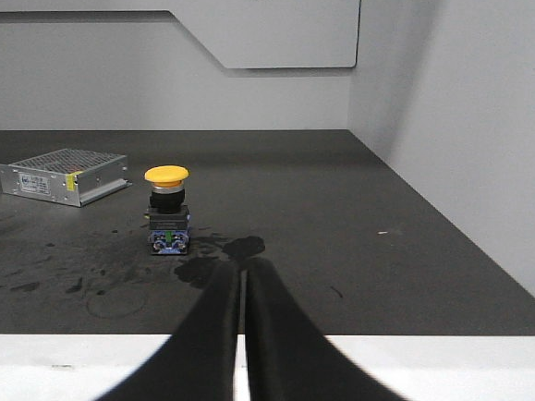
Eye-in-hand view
Prompt: What depth would a depth sensor at the camera report for the yellow button at (167, 176)? Reply in plain English.
Response: The z-distance from the camera to the yellow button at (167, 176) is 39.7 cm.

Prompt: Quick one: lateral offset from the jaws to the yellow button at (167, 176)? Reply in plain English.
Response: Centering the tool tip on the yellow button at (167, 176) calls for a sideways translation of 6.2 cm left.

